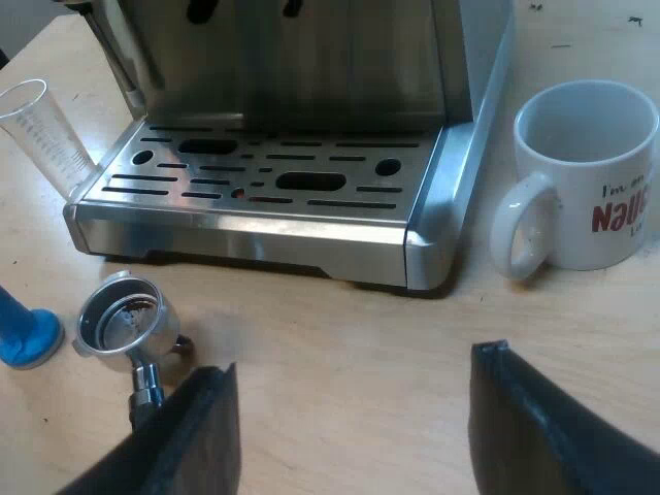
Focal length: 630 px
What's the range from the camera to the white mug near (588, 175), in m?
0.358 metres
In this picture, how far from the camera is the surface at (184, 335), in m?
0.468 metres
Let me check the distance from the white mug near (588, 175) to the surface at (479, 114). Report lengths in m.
0.139 metres
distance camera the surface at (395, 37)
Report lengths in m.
0.440 metres
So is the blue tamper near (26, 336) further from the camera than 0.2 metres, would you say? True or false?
true
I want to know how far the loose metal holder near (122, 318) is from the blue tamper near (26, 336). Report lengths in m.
0.101 metres
